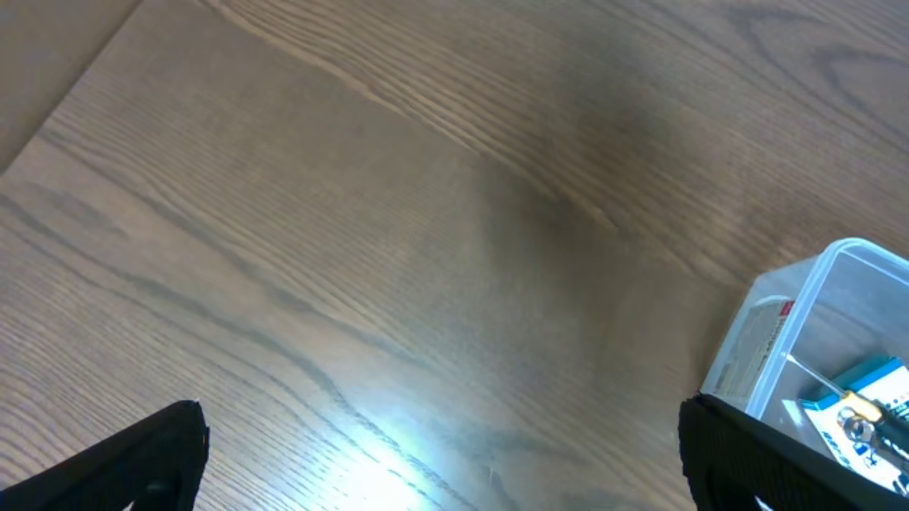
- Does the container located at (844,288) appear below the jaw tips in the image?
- no
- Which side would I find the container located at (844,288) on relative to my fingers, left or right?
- right
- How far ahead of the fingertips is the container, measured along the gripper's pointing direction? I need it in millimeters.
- 269 mm
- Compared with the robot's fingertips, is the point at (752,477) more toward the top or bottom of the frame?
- bottom
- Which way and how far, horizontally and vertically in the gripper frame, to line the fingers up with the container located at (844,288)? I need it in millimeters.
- 330 mm right and 125 mm down
